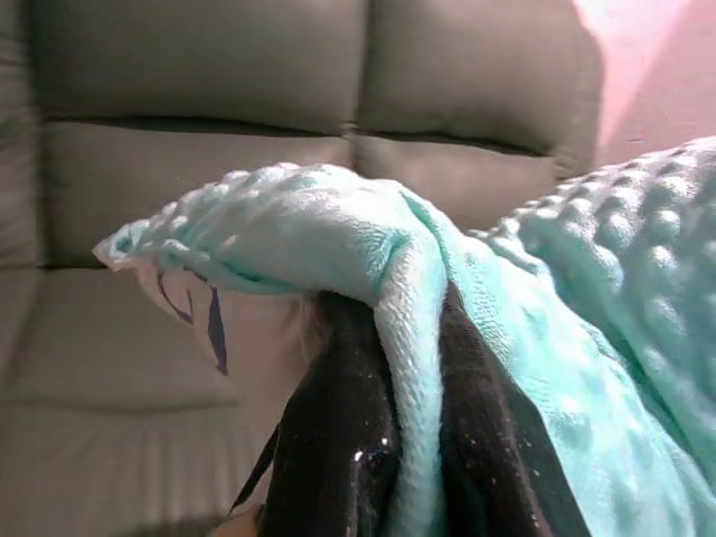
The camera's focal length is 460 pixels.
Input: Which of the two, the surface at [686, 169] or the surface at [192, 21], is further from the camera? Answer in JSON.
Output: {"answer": "surface at [192, 21]"}
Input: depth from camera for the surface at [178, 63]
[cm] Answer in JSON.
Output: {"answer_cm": 79.4}
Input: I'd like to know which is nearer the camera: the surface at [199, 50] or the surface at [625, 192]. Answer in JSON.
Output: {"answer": "surface at [625, 192]"}
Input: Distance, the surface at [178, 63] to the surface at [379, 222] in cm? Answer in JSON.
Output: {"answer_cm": 86.2}
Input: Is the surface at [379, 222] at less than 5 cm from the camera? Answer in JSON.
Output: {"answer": false}
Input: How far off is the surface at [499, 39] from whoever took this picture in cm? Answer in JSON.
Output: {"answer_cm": 96.1}
